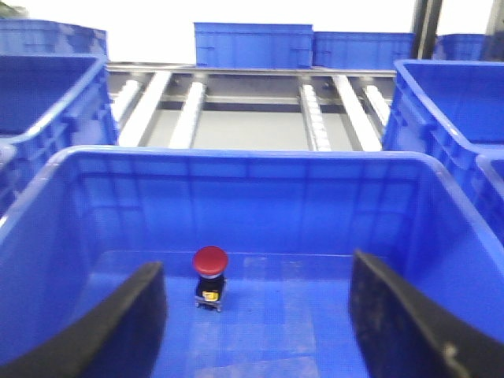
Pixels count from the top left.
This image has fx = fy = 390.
Measured from the fingertips, the red button at (210,259) is 0.320 m away.
